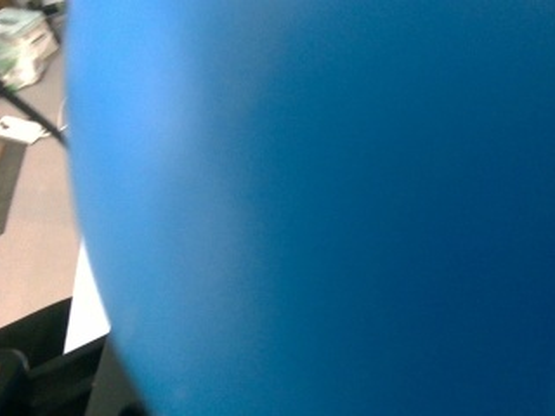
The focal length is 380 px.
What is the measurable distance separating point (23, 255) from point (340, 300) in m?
0.722

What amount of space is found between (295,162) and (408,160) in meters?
0.013

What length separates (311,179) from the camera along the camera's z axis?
44 millimetres

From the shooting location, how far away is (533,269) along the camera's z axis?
0.041 metres

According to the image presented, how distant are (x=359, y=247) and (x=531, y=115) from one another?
0.077 feet

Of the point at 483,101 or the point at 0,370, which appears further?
the point at 0,370

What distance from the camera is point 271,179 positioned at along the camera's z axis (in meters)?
0.046

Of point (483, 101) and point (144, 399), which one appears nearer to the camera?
point (483, 101)

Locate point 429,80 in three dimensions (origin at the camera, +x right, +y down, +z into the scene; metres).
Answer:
(0.017, -0.014, 0.040)

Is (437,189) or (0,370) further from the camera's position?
(0,370)

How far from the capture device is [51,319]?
1.269ft

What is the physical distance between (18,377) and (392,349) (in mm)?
61

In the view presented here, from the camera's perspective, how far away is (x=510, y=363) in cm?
4.3

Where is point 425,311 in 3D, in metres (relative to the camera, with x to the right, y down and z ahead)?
(0.018, 0.012, 0.043)

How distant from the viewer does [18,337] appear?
1.252 ft

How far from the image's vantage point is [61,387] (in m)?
0.069

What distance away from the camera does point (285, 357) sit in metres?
0.048
